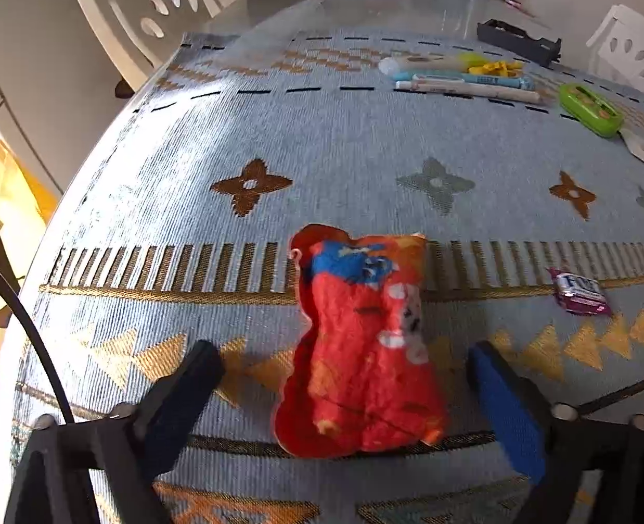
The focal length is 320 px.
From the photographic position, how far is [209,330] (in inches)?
4.89

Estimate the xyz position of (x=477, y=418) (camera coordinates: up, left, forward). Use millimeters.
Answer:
(-59, -57, 99)

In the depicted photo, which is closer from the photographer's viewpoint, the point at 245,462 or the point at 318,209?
the point at 245,462

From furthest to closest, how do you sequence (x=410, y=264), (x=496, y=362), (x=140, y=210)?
(x=140, y=210), (x=410, y=264), (x=496, y=362)

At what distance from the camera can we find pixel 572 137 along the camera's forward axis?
188 mm

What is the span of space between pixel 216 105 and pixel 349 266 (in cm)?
18.2

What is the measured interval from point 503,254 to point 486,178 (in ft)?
0.172

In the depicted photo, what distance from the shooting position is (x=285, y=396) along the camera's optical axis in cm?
9.1

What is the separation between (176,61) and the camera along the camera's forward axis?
10.61 inches

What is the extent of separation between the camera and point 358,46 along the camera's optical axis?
268 mm

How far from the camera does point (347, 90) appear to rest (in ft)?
0.703

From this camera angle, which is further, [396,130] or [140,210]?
[396,130]

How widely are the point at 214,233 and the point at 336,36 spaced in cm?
27.7

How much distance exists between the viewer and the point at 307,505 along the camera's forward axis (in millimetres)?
88

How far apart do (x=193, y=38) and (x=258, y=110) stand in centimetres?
19.1

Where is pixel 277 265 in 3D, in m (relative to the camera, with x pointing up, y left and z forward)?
(-0.002, 0.020, 0.138)

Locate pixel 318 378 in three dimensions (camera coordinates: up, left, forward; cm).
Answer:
(-3.5, 0.1, 9.2)

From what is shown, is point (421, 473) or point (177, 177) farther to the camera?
point (177, 177)

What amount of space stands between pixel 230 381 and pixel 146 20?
1.717 ft

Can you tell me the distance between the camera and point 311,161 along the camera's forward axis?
173 millimetres

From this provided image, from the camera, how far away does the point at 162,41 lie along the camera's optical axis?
0.369 metres

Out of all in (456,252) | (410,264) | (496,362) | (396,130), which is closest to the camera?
(496,362)

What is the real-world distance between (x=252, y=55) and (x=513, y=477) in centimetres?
36.5
